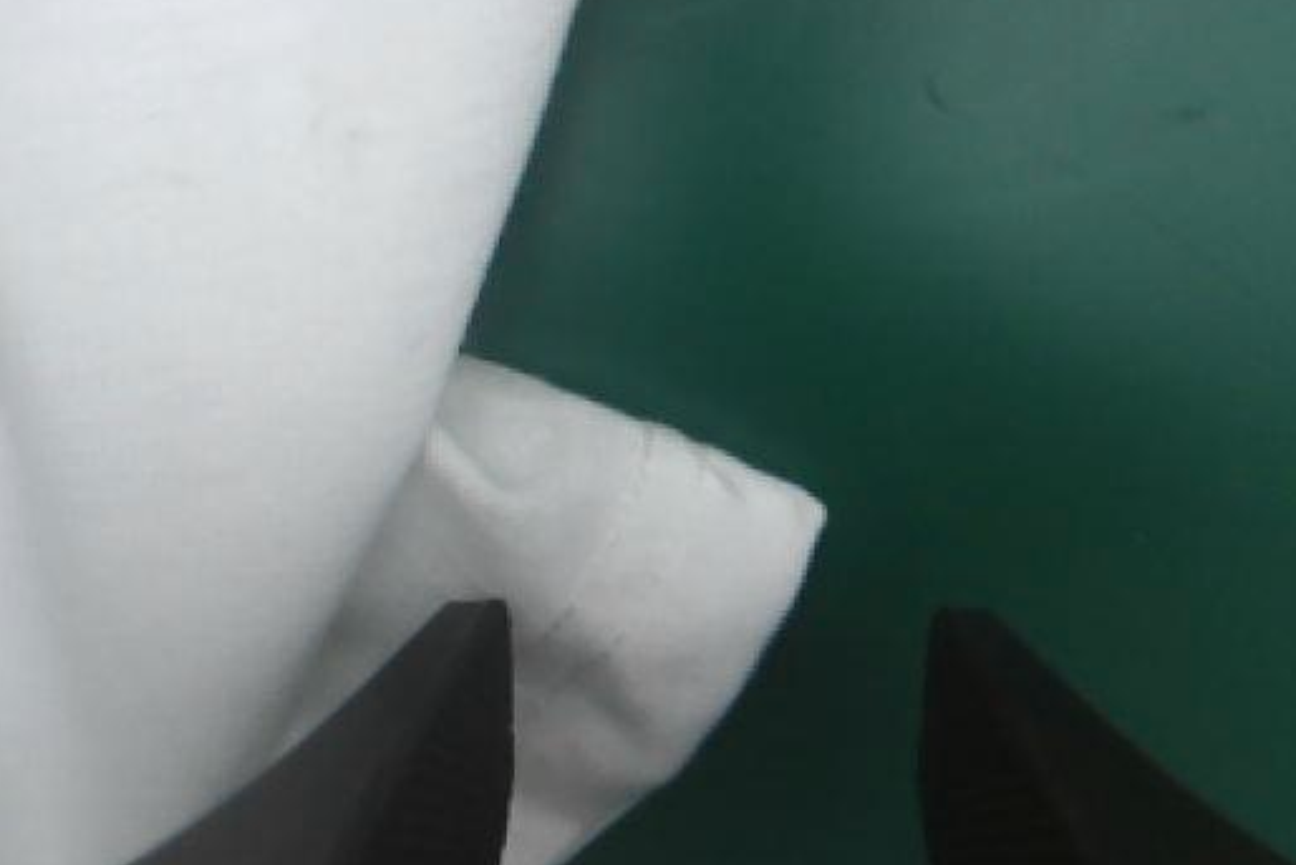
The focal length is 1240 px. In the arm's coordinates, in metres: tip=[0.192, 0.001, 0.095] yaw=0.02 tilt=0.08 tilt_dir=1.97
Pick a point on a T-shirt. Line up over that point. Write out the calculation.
T-shirt: pixel (631, 540)
Going straight down, the gripper lands at: (718, 656)
Error right in the image ≈ -0.010 m
Error up in the image ≈ 0.013 m
Image right, in the arm's axes = (cos(yaw), sin(yaw)) = (cos(0.02), sin(0.02)) = (1.000, 0.020)
Image up, in the arm's axes = (-sin(yaw), cos(yaw)) = (-0.020, 1.000)
Move = error right × image right + error up × image up = -0.010 × (1.000, 0.020) + 0.013 × (-0.020, 1.000) = (-0.010, 0.013) m
New position = tip + move = (0.192, 0.001) + (-0.010, 0.013) = (0.182, 0.014) m
Distance to move = √((-0.010)² + 0.013²) = 0.016 m
Lined up before the move (within 0.02 m)? 0.016 < 0.02, so yes
